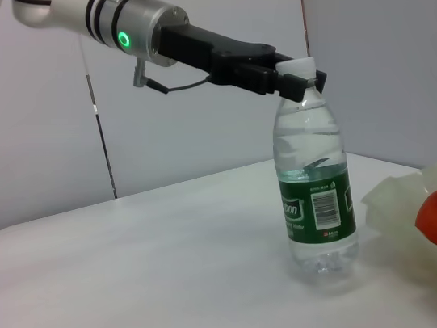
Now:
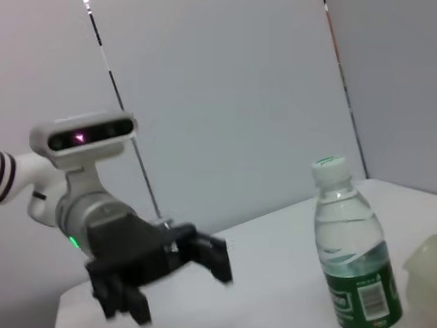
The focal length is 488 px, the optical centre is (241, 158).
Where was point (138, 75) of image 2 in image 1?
hidden
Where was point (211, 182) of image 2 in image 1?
[158, 123]
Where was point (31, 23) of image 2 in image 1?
out of view
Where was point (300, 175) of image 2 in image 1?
[249, 127]
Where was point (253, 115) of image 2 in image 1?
hidden
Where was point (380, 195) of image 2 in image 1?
hidden
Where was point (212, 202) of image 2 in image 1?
[157, 144]
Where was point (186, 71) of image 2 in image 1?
hidden
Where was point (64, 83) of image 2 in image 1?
hidden
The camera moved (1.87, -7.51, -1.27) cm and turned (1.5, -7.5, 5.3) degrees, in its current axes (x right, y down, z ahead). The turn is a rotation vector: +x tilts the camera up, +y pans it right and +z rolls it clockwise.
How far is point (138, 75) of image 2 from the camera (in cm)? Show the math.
Match in image 1: hidden, so can't triangulate
Estimated depth: about 83.3 cm
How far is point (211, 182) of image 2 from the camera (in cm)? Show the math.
Match in image 1: (158, 123)
Lens distortion: small
Without the rotation = (158, 123) rotated by (-1.5, 7.5, -5.3) degrees = (220, 141)
Disparity in y = 141 - 182 = -41 px
Pixels from centre = 141 - 158 = -17 px
Depth = (focal length * move down - pixels from centre * move ahead) / disparity = (488 * (-7.51) - (-17) * (-1.27)) / (-41) = (-3664.88 - 21.59) / (-41) = -3686.47 / (-41) = 89.9 cm
